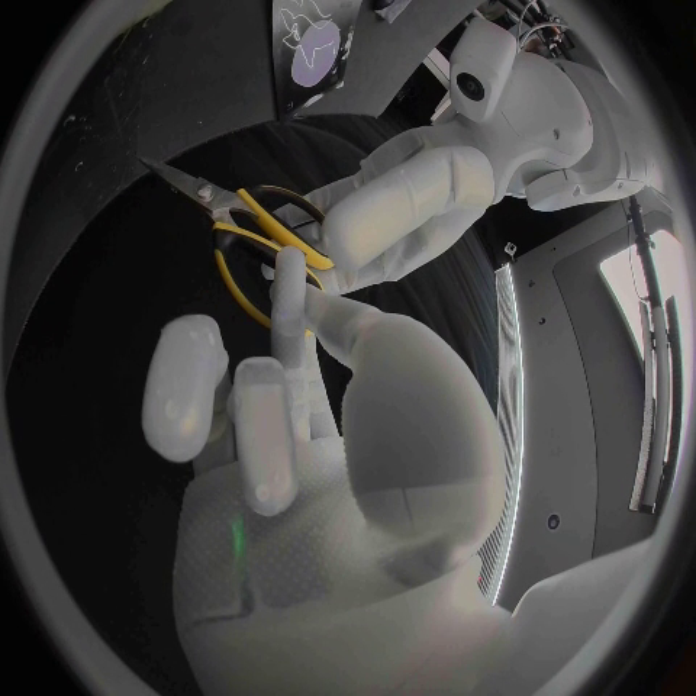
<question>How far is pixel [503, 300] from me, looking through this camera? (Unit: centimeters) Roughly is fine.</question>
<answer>~171 cm</answer>
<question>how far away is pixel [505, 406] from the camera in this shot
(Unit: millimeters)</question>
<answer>~1189 mm</answer>
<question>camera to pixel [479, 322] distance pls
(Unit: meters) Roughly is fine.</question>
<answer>~1.28 m</answer>
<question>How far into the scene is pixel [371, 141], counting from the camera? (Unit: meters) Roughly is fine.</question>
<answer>~1.00 m</answer>
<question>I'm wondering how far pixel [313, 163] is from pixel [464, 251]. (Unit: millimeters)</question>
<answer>~1378 mm</answer>
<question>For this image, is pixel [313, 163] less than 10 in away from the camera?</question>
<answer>no</answer>
